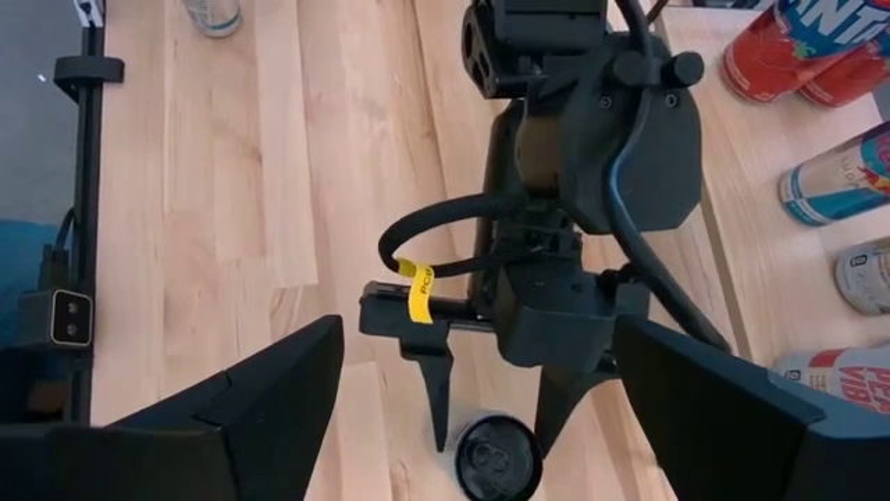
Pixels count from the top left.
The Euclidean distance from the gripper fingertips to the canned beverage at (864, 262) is 15.0 in.
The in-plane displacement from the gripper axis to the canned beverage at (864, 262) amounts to 12.1 in right and 2.7 in down.
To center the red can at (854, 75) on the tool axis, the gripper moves 12.6 in right and 2.5 in up.
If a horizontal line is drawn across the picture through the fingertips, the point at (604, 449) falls below it.
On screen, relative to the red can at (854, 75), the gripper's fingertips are lower.
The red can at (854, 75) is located 17.2 in from the end effector's fingertips.
